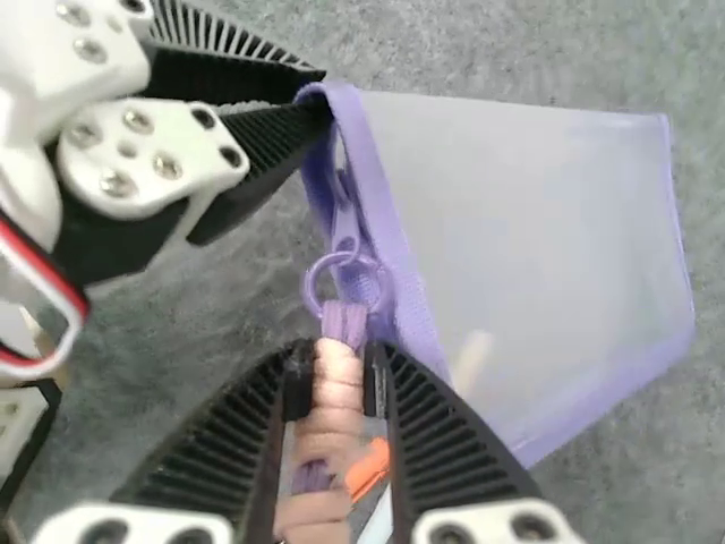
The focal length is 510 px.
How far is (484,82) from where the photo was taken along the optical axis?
287 millimetres

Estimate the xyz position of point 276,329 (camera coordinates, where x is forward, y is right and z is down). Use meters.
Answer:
(0.247, -0.047, 0.027)

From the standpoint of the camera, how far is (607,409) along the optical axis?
249mm

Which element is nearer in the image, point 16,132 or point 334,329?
point 16,132

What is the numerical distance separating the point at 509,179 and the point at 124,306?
198mm

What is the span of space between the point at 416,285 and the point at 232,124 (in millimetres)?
63

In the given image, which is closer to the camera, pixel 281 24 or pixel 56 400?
pixel 56 400

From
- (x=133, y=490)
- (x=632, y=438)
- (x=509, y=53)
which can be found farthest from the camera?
(x=509, y=53)

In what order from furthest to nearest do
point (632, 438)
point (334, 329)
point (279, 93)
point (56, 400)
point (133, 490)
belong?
point (632, 438), point (56, 400), point (279, 93), point (334, 329), point (133, 490)

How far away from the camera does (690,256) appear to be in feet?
0.924

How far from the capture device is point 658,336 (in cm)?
26.5

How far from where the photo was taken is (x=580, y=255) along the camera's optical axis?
26.1cm

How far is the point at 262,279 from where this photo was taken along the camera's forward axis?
0.251 meters

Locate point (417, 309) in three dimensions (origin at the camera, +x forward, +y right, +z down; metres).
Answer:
(0.141, 0.012, 0.010)

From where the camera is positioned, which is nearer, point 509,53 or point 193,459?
point 193,459

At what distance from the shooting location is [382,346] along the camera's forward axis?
128 millimetres

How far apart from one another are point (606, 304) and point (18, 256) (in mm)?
250

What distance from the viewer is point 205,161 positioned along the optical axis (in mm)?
105

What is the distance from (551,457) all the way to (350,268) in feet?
0.550

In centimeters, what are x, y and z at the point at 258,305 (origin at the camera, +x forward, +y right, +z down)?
(24.9, -5.6, 1.6)

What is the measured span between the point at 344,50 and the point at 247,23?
0.177ft

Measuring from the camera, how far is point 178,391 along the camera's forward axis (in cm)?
23.7

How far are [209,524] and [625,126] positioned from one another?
29.8 cm
